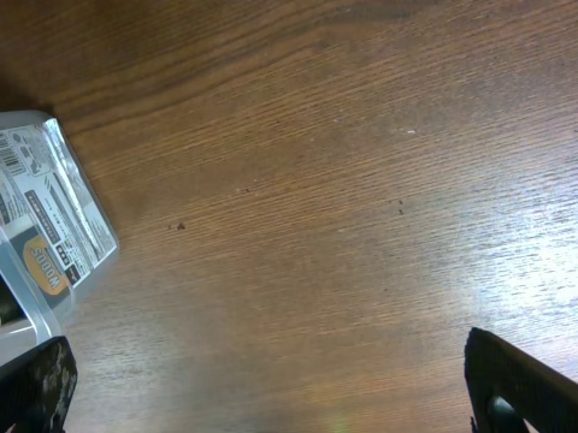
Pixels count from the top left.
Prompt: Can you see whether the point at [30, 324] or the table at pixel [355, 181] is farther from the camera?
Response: table at pixel [355, 181]

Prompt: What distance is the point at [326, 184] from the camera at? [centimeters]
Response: 24.3

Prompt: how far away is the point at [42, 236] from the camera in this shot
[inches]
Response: 7.6

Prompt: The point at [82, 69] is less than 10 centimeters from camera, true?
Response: no

